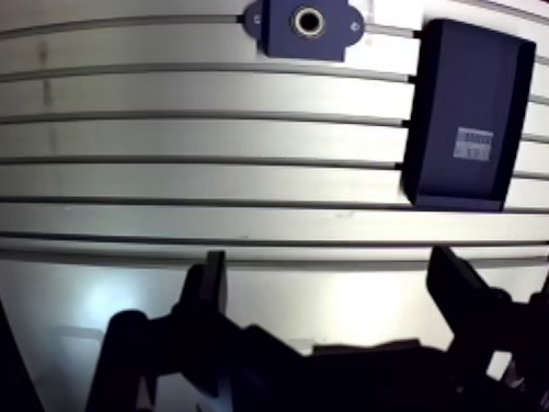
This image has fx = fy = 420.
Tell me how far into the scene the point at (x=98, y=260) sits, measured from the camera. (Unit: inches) 18.9
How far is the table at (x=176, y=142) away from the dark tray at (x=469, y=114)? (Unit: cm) 32.7
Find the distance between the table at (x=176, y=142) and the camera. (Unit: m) 0.435
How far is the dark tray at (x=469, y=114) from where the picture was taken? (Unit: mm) 434
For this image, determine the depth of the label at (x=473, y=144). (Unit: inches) 17.6
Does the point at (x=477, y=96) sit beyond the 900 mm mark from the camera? No.
